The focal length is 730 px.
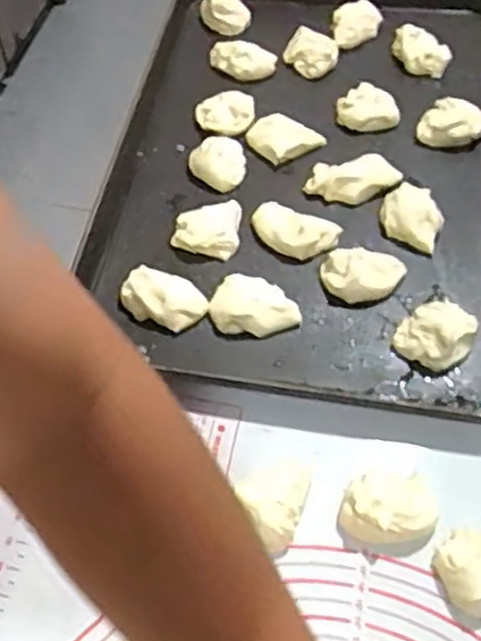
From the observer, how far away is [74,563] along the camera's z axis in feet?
0.998

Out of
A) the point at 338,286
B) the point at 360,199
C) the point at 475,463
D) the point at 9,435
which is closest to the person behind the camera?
the point at 9,435

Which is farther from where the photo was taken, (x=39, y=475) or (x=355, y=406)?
(x=355, y=406)

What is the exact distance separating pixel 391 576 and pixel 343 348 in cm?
20.2

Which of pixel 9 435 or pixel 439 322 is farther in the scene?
pixel 439 322

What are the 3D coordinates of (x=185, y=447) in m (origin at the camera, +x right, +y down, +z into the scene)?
(-0.022, 0.052, 0.297)

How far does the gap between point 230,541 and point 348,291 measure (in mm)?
418

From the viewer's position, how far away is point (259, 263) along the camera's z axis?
0.720 m

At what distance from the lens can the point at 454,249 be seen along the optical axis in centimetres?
73.2

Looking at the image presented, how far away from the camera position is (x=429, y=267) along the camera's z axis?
72.4cm

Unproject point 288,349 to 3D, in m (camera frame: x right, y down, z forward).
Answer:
(0.043, 0.026, 0.661)

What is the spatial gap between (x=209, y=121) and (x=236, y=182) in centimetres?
9.9

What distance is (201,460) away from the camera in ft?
0.994

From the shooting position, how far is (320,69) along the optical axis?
0.906 metres

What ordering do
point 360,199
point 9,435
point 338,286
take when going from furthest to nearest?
point 360,199, point 338,286, point 9,435

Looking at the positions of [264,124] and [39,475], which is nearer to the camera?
[39,475]

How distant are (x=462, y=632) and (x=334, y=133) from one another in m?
0.535

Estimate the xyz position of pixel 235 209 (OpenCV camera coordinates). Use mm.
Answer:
(-6, -112, 740)

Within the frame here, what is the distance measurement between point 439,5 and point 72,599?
0.852 meters

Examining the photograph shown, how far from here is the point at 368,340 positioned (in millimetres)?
672

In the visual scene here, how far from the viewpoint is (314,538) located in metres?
0.564

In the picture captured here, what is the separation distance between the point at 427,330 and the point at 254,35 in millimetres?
463

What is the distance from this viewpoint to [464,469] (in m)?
0.595
